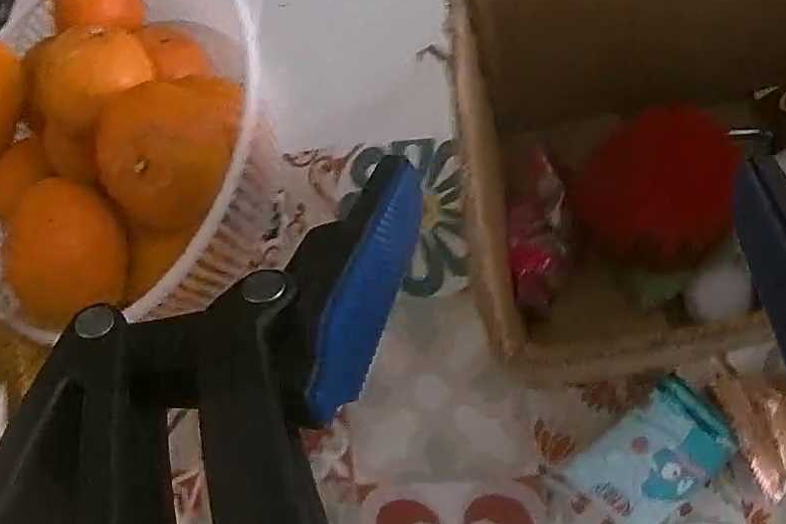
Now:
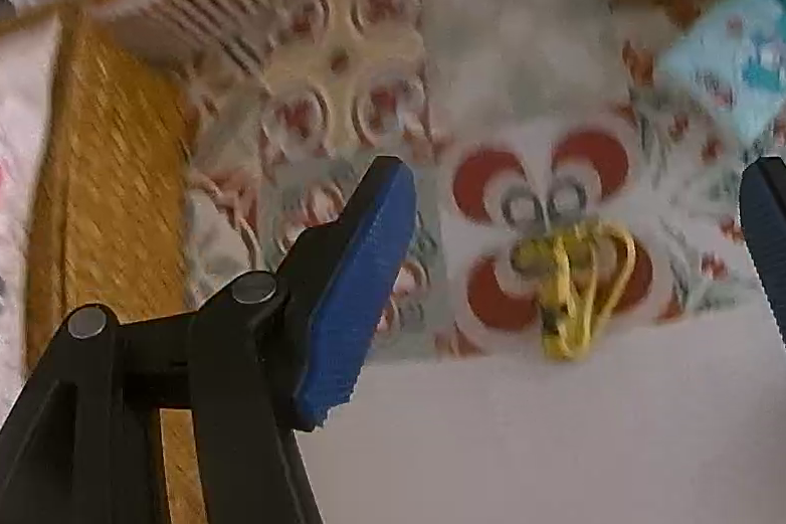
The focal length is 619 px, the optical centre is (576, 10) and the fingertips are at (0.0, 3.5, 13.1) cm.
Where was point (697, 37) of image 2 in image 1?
[600, 453]
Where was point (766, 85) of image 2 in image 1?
[663, 495]
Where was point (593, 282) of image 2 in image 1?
out of view
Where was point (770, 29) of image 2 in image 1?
[675, 445]
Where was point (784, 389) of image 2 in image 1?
out of view
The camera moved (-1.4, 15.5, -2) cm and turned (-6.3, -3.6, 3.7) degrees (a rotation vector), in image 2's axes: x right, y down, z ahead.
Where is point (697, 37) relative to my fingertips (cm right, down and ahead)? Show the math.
Match in image 1: (600, 453)
Lens distortion: too large to triangulate
Estimated depth ≈ 25.8 cm
Right of the camera = (x − centre x) × depth / focal length = (697 − 576) × 25.8 / 619 = 5.0 cm
Down from the camera = (y − centre y) × depth / focal length = (37 − 10) × 25.8 / 619 = 1.1 cm
From the fingertips = (right, down, depth) − fingertips = (5.0, 1.1, 25.8) − (0.0, 3.5, 13.1) = (5.0, -2.4, 12.7) cm
Between the fingers? no
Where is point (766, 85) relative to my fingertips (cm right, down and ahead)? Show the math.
Match in image 1: (663, 495)
Lens distortion: too large to triangulate
Estimated depth ≈ 24.7 cm
Right of the camera ≈ 7.9 cm
Down from the camera ≈ 3.1 cm
From the fingertips = (right, down, depth) − fingertips = (7.9, 3.1, 24.7) − (0.0, 3.5, 13.1) = (7.9, -0.4, 11.6) cm
Between the fingers? no
